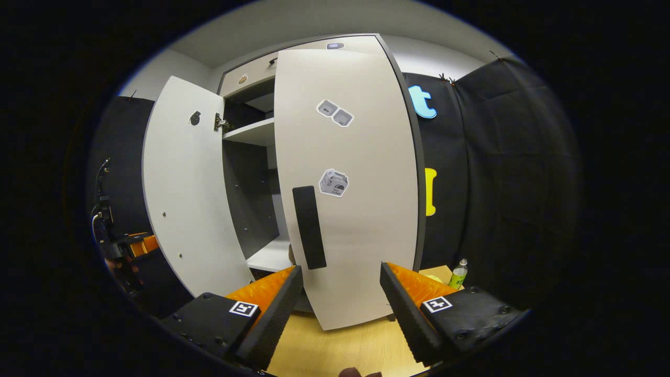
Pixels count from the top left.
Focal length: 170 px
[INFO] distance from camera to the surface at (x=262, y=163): 0.631 meters
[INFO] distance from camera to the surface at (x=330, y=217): 0.320 meters
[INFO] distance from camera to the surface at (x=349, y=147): 0.303 meters
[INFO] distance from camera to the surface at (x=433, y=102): 0.869 meters
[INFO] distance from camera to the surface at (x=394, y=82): 0.286 meters
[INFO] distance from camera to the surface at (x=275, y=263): 0.453 meters
